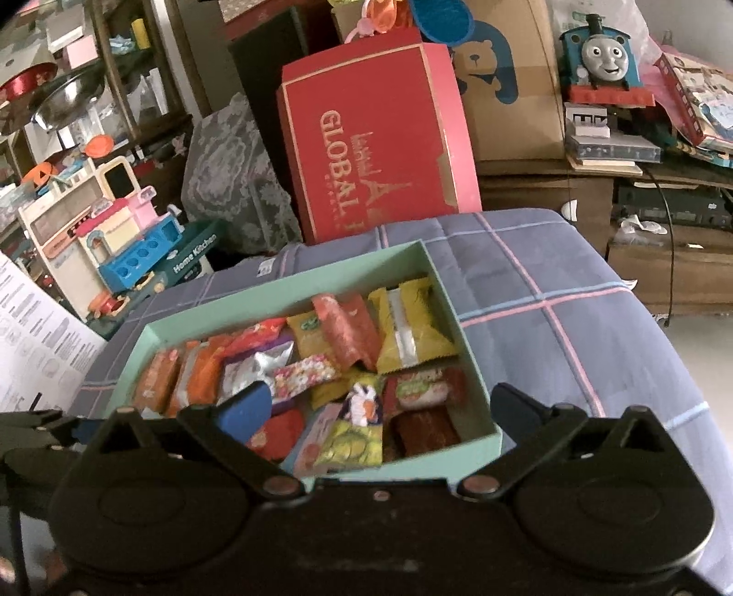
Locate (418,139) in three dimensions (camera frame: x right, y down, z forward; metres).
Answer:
(0.065, -0.279, 0.538)

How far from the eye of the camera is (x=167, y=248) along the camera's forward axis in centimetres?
89.5

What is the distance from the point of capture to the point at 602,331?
279 mm

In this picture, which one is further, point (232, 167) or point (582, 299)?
point (232, 167)

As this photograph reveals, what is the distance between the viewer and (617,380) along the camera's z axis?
0.771 ft

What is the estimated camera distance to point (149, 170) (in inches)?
40.82

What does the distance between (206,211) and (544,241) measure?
3.505 feet

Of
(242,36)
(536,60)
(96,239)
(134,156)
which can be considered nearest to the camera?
(536,60)

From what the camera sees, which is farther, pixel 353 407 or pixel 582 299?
pixel 582 299

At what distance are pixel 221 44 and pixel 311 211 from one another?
3.415 feet

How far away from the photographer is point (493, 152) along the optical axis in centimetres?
61.3

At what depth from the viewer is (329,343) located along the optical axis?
0.331m

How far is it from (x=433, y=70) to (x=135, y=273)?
88.4cm

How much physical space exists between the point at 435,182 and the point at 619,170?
1.198ft

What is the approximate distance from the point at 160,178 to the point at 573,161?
4.327 feet

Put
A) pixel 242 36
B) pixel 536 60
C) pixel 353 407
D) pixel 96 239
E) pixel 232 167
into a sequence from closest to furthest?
pixel 353 407
pixel 536 60
pixel 242 36
pixel 96 239
pixel 232 167

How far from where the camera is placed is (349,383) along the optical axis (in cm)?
28.8

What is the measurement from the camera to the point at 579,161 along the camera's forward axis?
0.531 m

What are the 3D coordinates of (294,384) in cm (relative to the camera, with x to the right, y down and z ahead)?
(-7.4, 7.2, 28.5)

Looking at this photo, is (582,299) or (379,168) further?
(379,168)

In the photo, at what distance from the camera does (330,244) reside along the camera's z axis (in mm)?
535

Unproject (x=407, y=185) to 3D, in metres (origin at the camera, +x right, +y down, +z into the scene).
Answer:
(0.048, -0.203, 0.573)

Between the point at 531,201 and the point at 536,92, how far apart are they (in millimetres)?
220
